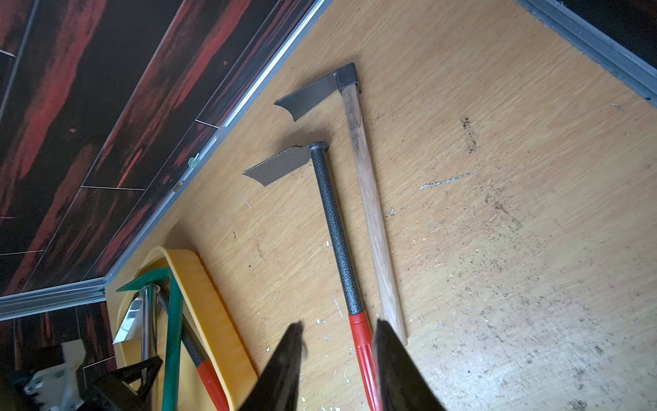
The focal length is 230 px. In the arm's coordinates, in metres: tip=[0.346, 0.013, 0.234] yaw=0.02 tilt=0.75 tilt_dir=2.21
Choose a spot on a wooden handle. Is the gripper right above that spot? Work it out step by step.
Wooden handle: pixel (388, 296)
Going straight down, the gripper lands at: (418, 267)
Offset right in the picture ≈ -0.034 m
Offset up in the picture ≈ -0.032 m
Picture right, in the arm's axes = (cos(yaw), sin(yaw)) = (cos(0.02), sin(0.02)) = (1.000, 0.020)
Picture up, in the arm's axes = (-sin(yaw), cos(yaw)) = (-0.020, 1.000)
Move = offset right × picture right + offset up × picture up = -0.034 × (1.000, 0.020) + (-0.032) × (-0.020, 1.000) = (-0.033, -0.033) m
Goal = tip + move = (0.346, 0.013) + (-0.033, -0.033) = (0.313, -0.020) m
Distance to move = √((-0.033)² + (-0.033)²) = 0.047 m
Lined up (within 0.02 m)? 0.047 ≥ 0.02, so no
